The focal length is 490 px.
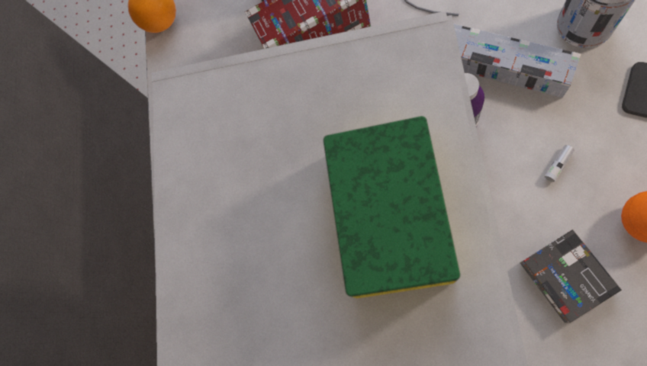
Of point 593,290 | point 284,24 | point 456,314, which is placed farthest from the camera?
point 284,24

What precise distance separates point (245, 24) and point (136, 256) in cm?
55.0

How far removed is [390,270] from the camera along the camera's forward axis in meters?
0.271

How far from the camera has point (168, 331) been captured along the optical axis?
319 millimetres

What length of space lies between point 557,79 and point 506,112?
75mm

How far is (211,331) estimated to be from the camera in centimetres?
31.3

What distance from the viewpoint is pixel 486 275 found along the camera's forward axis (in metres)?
0.291

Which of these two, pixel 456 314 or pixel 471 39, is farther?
pixel 471 39

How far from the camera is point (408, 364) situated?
0.939 ft

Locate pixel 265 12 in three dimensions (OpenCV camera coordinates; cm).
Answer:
(-8.0, -23.5, 67.4)

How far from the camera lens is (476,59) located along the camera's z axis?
66.0cm

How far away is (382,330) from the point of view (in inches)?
11.57

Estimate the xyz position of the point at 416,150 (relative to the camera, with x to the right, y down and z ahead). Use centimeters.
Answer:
(5.4, -1.9, 28.6)

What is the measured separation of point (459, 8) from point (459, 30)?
0.073 metres

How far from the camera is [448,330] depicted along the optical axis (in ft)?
0.941

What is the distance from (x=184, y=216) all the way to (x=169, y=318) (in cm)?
6.8

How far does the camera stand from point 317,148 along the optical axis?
0.332 metres

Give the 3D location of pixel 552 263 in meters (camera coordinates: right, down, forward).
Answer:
(0.276, 0.097, 0.589)

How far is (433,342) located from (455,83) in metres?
0.166

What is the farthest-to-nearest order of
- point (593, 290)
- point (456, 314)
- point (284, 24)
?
point (284, 24) → point (593, 290) → point (456, 314)

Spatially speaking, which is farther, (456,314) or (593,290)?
(593,290)
